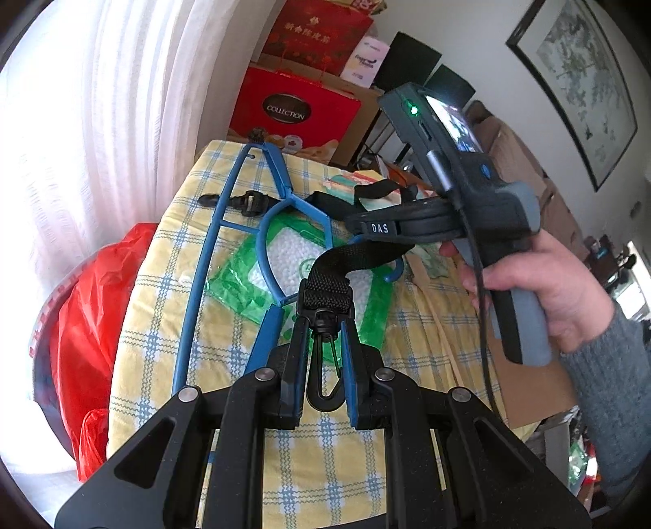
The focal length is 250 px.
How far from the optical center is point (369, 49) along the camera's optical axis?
19.56 inches

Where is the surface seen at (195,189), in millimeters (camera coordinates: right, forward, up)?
(-129, 224, 74)

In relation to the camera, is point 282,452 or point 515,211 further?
point 282,452

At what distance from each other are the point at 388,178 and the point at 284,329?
2.349 ft

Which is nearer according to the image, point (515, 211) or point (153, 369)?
point (515, 211)

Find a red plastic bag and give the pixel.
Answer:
(90, 309)

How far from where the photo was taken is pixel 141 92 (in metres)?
0.17

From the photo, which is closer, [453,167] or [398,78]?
[453,167]

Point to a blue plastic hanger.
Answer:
(204,261)

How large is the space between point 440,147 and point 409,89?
42mm

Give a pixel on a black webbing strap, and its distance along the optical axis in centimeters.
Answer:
(358, 254), 16.8 centimeters

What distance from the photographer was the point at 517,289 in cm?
13.0

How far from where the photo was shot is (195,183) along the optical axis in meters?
0.23

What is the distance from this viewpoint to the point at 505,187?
0.10 metres

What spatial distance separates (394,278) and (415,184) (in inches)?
26.73

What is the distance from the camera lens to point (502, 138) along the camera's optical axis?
0.80m

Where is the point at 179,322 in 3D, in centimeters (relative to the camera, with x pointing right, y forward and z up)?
(-9.7, 14.6, -4.1)

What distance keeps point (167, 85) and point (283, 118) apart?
1.257 feet

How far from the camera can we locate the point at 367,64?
53.5 centimetres

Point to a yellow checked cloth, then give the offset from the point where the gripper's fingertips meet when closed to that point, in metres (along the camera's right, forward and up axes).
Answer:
[171, 309], offset (-0.105, 0.019, 0.002)

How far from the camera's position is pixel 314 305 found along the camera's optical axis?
5.01 inches
